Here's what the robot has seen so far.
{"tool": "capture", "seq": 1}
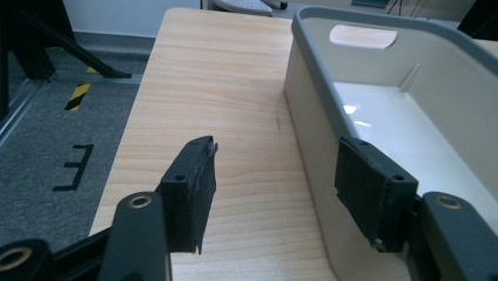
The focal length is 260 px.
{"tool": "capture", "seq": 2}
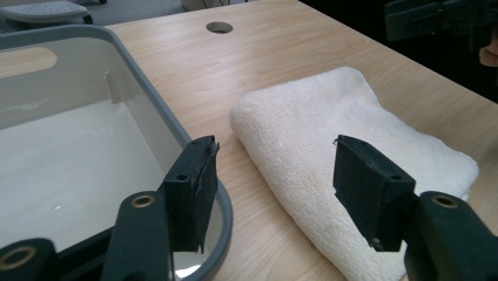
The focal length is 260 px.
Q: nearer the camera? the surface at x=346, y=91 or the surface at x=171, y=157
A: the surface at x=171, y=157
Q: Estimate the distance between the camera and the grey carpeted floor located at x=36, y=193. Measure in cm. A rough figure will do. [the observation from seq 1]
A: 76 cm
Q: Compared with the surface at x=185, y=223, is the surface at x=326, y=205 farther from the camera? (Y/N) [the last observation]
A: Y
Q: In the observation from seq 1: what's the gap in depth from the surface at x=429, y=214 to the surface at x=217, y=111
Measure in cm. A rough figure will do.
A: 21 cm
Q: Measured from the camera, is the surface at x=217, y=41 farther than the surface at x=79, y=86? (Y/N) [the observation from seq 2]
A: Y
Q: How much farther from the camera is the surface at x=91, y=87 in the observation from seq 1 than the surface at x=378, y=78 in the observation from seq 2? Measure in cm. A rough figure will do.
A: 72 cm
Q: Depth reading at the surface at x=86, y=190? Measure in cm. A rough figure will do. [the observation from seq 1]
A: 79 cm
